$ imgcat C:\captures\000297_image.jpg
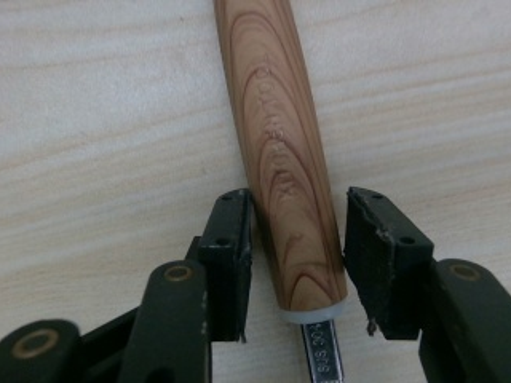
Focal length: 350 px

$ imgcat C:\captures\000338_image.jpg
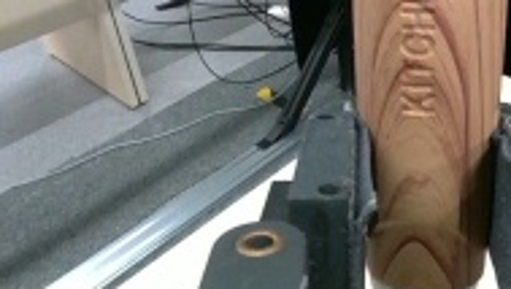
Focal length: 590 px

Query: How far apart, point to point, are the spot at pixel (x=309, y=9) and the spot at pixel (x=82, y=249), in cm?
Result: 86.7 cm
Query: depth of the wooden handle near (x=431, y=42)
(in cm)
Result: 8.5 cm
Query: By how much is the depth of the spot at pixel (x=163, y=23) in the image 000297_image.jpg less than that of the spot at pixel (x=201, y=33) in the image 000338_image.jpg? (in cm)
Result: 217.9 cm
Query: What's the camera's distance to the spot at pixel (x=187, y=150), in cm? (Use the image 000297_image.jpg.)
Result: 13.9 cm
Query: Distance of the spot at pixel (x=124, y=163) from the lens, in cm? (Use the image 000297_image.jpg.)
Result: 14.1 cm
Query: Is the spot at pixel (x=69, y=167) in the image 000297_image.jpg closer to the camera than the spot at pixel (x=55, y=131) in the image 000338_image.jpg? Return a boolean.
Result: true
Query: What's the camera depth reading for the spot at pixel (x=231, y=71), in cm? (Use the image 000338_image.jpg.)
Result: 209.2 cm
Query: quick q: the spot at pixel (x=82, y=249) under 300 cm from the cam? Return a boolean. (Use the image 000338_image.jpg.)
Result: true
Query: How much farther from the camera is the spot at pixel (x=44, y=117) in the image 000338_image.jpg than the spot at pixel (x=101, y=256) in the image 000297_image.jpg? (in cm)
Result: 183.7 cm
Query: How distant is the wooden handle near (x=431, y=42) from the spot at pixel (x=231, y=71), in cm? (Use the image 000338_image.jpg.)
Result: 202.3 cm
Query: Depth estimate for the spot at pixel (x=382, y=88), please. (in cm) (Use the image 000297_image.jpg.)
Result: 13.4 cm
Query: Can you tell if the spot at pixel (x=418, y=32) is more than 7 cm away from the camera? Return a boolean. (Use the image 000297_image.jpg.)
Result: true
